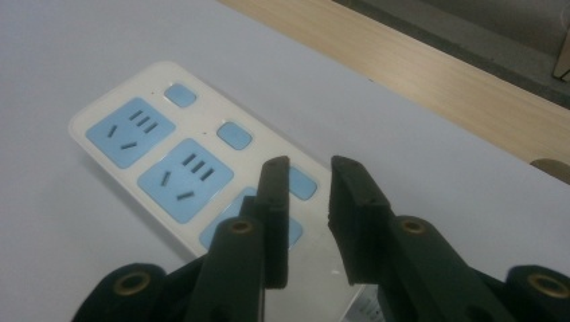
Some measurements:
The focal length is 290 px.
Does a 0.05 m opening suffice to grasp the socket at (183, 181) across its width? yep
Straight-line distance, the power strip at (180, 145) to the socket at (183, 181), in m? ~0.021 m
